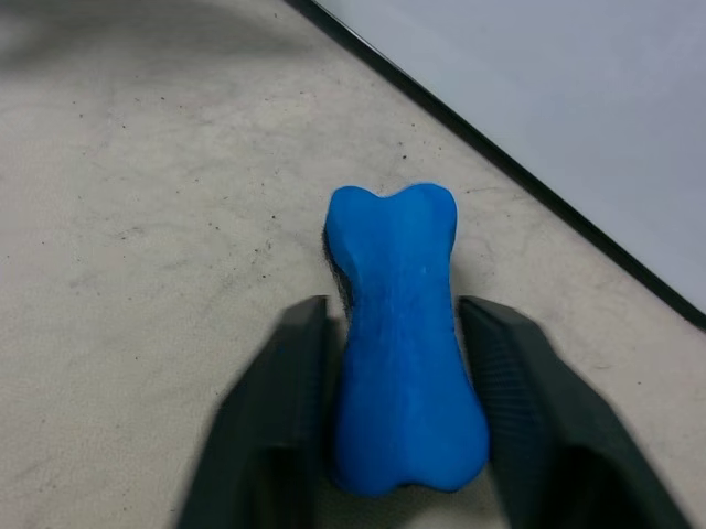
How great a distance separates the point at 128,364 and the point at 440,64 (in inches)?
5.48

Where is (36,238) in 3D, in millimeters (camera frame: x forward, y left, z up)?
(109, 79, 6)

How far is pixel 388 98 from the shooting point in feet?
0.561

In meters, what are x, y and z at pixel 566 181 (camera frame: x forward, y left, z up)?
(0.144, -0.073, 0.028)

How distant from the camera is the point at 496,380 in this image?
81 millimetres

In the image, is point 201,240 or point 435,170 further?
point 435,170

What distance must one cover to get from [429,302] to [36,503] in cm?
8.4

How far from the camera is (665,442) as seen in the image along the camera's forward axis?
11.5 centimetres

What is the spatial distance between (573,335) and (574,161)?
2.22 inches

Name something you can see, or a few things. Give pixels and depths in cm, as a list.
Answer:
- eraser (402, 332): 8.5 cm

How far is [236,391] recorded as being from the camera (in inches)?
2.66

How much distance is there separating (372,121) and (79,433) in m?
0.131

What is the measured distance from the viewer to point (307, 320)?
84mm

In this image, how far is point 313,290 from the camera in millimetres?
119

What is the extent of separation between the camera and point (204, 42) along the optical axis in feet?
0.547

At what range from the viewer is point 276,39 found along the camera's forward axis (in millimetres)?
177

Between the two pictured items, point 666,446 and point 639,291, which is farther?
point 639,291

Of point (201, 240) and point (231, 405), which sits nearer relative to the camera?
point (231, 405)
